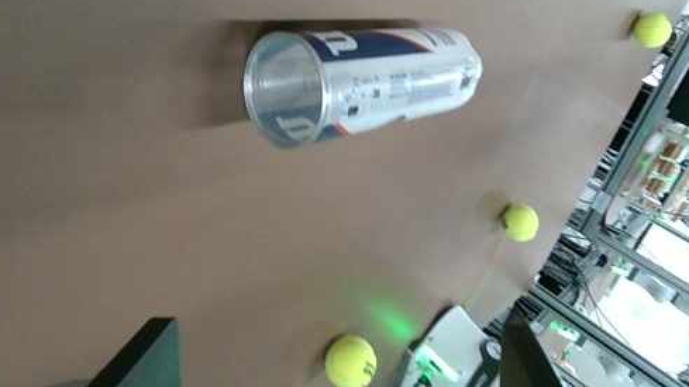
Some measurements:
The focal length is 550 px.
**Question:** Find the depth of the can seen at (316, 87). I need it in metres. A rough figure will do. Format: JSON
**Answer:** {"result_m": 0.34}

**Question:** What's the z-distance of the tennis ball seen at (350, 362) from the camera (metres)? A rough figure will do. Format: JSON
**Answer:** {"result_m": 0.69}

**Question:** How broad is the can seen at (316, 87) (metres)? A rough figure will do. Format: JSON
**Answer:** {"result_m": 0.07}

